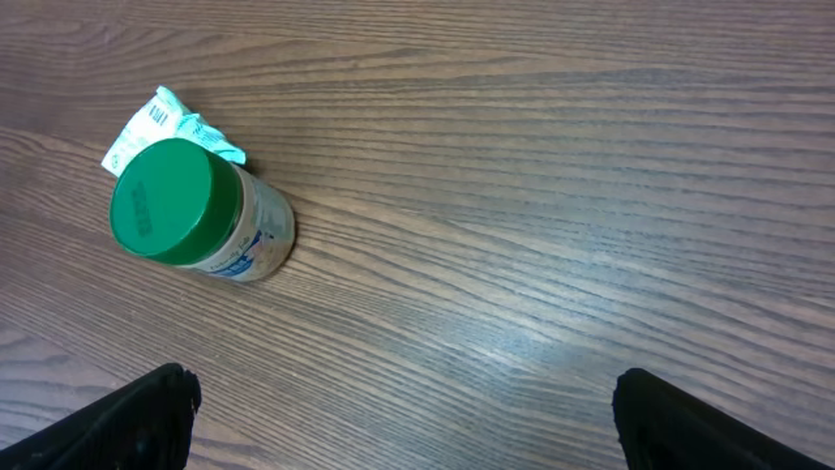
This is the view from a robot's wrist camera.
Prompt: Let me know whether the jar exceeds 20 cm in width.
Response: No.

